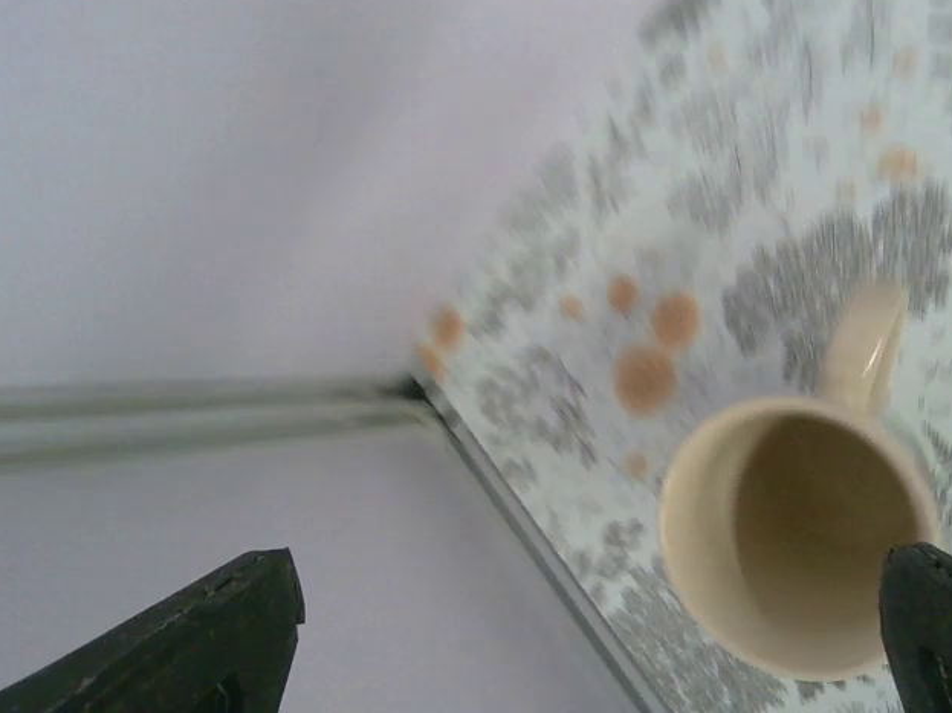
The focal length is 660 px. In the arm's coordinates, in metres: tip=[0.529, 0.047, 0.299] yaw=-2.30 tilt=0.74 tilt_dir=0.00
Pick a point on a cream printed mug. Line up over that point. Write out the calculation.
Cream printed mug: at (793, 536)
Spot straight below the gripper: (870, 453)
Offset right in the image: about -0.029 m
Offset up in the image: about -0.037 m
Image right, in the arm's axes = (cos(yaw), sin(yaw)) = (cos(-2.30), sin(-2.30)) = (-0.666, -0.746)
Image up, in the arm's axes = (-sin(yaw), cos(yaw)) = (0.746, -0.666)
Move = offset right * image right + offset up * image up = -0.029 * (-0.666, -0.746) + (-0.037) * (0.746, -0.666) = (-0.008, 0.046) m
Target = tip + move = (0.529, 0.047) + (-0.008, 0.046) = (0.521, 0.093) m
Distance to move = sqrt((-0.008)^2 + 0.046^2) = 0.047 m
Lined up already (within 0.02 m)? 0.047 >= 0.02, so no
